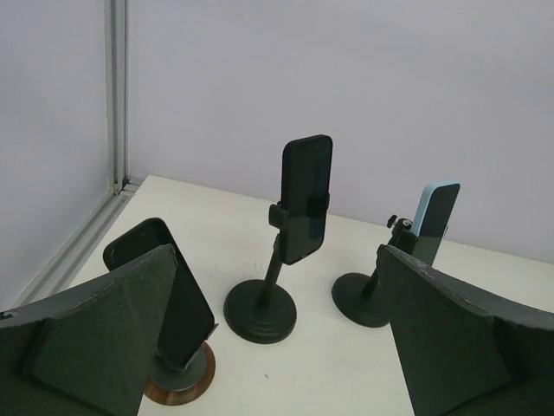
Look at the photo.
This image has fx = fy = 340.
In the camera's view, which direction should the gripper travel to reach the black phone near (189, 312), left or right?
left
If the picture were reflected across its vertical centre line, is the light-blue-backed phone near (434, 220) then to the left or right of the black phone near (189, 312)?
left
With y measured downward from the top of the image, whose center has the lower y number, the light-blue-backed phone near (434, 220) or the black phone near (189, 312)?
the light-blue-backed phone
